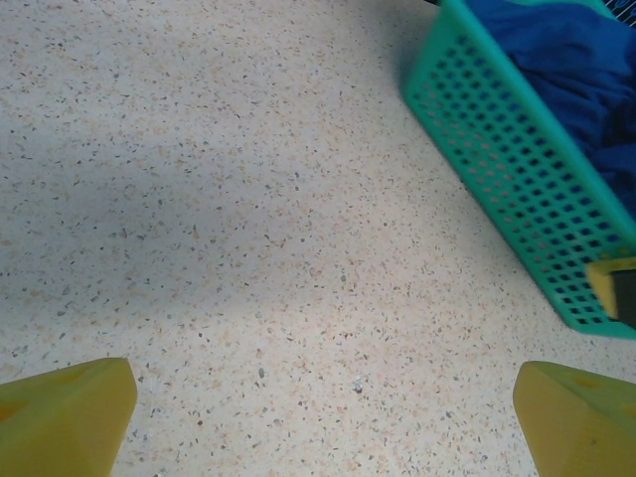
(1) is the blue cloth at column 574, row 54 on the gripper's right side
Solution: yes
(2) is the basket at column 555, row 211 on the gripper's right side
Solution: yes
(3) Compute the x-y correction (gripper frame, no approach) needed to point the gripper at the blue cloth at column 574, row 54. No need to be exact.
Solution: right: 21cm; up: 6cm
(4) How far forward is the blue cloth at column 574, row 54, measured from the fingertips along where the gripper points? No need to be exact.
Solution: 30cm
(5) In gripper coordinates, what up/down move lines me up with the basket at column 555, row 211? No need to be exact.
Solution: down: 5cm
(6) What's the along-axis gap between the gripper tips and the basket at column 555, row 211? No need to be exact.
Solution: 22cm
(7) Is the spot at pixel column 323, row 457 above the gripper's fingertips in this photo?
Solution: no
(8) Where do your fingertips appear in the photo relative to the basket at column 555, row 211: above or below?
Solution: below
